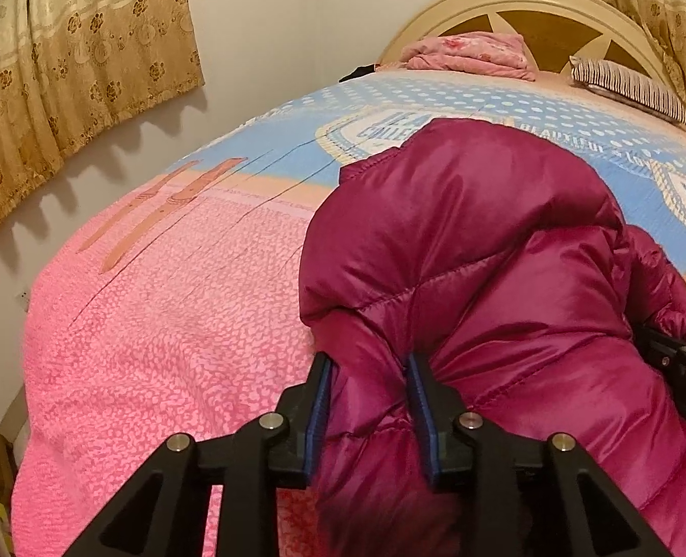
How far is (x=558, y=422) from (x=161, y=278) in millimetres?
304

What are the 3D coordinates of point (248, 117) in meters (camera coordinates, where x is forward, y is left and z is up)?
(1.514, 0.531, 0.878)

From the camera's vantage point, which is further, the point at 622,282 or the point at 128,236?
the point at 128,236

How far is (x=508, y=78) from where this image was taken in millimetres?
914

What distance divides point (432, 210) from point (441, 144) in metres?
0.031

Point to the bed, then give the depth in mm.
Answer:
(160, 316), 221 mm

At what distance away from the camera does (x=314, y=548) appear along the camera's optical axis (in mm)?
96

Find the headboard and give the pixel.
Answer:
(533, 5)

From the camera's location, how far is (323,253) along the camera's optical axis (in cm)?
13.0

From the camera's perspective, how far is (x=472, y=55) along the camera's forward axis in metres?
0.950

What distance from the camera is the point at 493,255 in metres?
0.107

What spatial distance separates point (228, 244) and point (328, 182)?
14.0 centimetres

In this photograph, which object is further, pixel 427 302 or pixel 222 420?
pixel 222 420

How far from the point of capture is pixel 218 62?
3.947 feet

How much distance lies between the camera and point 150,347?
7.72 inches

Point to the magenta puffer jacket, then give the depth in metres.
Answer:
[492, 296], 0.105 metres

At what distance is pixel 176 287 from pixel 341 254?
19.1cm

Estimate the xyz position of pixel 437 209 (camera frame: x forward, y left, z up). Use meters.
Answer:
(0.111, -0.035, 0.026)

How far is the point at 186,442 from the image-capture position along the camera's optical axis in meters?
0.066

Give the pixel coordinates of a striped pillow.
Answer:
(630, 87)
